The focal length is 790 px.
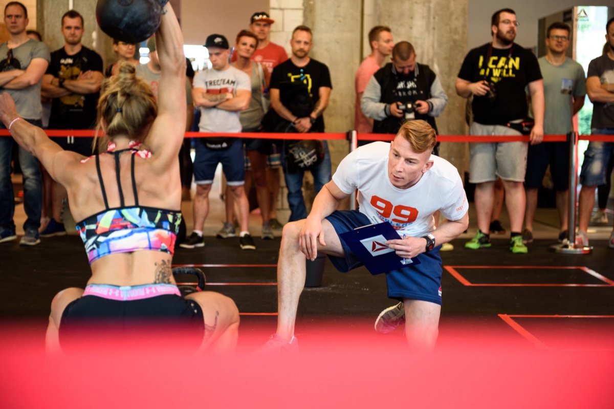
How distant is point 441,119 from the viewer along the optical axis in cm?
833

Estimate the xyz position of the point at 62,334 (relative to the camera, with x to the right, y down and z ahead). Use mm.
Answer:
(-792, 420, 2549)

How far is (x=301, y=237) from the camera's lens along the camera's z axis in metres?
3.53

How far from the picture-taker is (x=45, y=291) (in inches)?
205

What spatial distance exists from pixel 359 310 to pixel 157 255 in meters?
2.33

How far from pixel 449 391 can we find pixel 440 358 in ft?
0.25

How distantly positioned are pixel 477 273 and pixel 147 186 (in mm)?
3851

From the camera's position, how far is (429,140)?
3.40 metres

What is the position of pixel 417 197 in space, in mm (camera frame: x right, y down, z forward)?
(510, -33, 3635)

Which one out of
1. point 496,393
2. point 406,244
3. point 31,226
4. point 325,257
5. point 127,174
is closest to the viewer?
point 496,393

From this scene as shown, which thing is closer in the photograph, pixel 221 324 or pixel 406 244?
pixel 221 324

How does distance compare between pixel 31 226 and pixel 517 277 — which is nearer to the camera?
pixel 517 277

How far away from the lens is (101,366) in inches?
59.8

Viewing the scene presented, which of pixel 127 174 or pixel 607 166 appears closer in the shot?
pixel 127 174

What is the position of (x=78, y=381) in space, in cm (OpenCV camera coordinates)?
(-44, 34, 152)

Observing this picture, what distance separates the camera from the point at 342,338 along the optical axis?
4172mm

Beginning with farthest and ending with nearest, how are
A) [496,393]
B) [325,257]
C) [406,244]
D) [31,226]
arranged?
[31,226] → [325,257] → [406,244] → [496,393]

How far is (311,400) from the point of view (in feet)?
4.94

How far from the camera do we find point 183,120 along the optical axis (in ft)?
9.23

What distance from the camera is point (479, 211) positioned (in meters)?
7.14

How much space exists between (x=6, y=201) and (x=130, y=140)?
4.75 metres

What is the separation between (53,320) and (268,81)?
18.1 feet

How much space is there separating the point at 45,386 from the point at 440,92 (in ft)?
19.5
